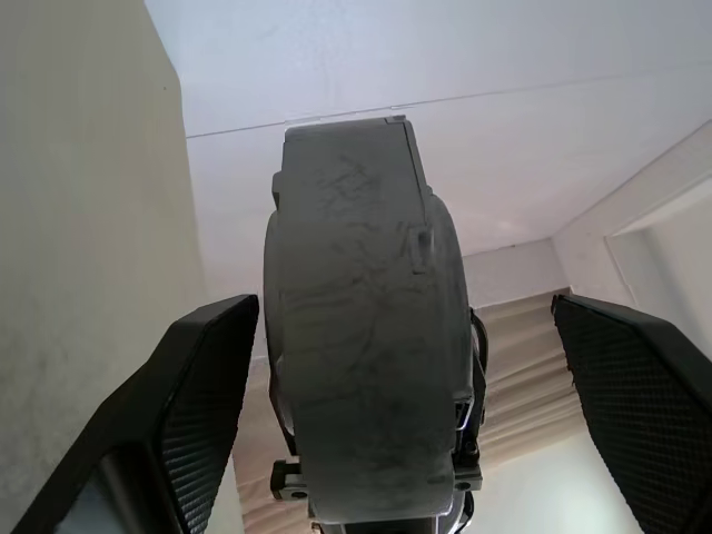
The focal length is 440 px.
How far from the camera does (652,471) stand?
70 mm

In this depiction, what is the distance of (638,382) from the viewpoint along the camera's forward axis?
0.07m

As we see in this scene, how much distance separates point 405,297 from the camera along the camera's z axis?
8.4cm

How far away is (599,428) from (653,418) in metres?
0.02

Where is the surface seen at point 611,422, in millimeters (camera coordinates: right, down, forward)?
(48, 29, 81)

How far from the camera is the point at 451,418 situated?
0.08 meters

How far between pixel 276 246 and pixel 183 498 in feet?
0.16

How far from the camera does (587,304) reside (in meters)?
0.09

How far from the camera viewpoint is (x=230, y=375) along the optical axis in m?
0.08

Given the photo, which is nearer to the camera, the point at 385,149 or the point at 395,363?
the point at 395,363

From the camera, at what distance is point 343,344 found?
0.269 ft

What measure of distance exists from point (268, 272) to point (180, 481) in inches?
1.62

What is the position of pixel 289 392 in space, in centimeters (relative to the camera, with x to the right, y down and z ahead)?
(-1.2, 2.3, 8.0)

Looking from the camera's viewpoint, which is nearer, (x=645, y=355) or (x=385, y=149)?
(x=645, y=355)

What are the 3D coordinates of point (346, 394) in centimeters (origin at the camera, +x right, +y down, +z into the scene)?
(-0.2, 2.3, 8.0)

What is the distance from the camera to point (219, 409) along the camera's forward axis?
76 millimetres

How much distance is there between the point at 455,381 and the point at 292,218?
0.153 feet

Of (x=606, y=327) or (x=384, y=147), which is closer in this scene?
(x=606, y=327)

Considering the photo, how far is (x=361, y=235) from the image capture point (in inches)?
3.54
